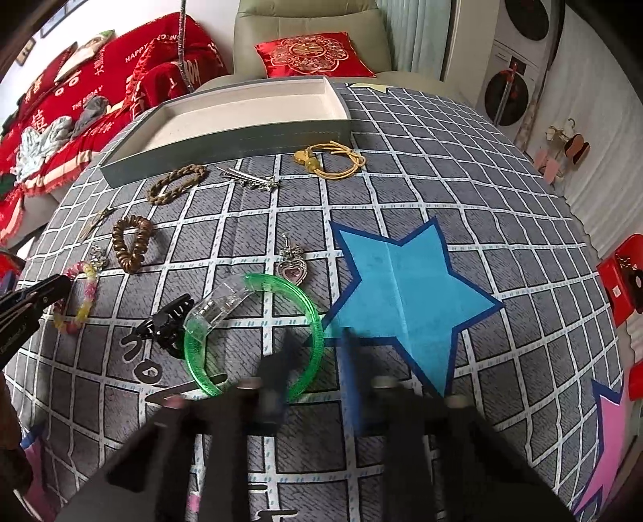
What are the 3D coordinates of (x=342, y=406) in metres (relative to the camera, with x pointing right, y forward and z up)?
(0.014, 0.110, -0.066)

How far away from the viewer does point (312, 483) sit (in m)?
0.089

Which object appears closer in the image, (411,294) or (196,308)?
(196,308)

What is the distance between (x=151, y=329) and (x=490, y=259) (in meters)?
0.237

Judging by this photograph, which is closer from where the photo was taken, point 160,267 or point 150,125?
point 160,267

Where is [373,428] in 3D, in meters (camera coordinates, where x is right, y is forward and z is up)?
(0.019, 0.067, -0.050)

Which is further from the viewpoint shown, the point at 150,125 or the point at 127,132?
the point at 127,132

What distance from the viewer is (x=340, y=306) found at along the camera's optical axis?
14.0 cm

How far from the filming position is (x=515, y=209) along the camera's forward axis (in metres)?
0.191

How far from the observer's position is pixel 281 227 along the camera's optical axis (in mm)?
170

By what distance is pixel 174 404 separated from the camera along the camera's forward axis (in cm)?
6.5

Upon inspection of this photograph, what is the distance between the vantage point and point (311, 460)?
9.5cm

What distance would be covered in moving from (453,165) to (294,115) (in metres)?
0.204

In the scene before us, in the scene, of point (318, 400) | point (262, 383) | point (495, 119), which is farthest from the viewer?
point (495, 119)

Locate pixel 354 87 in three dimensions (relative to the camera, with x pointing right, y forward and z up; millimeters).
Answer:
(76, 371, 359)

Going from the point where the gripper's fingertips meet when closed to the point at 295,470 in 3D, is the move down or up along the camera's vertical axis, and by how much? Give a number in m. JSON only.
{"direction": "down", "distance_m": 0.058}

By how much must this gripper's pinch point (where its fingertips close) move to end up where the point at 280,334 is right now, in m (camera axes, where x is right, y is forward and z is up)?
(-0.020, 0.002, 0.004)

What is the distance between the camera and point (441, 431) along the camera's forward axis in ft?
0.204

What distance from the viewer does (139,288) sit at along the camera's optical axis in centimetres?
14.5

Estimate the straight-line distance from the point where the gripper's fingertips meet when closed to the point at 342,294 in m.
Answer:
0.033

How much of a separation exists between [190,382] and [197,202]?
0.145 meters

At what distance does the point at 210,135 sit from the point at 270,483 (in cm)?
26.7

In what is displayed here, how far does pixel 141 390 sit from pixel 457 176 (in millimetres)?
320

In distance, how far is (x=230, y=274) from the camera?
14.9 centimetres

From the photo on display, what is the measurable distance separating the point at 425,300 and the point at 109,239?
26.5 cm

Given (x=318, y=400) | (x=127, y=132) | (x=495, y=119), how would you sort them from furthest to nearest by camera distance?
1. (x=495, y=119)
2. (x=127, y=132)
3. (x=318, y=400)

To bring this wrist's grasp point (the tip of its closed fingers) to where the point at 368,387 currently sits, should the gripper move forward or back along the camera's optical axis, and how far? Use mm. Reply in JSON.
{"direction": "back", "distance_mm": 49}
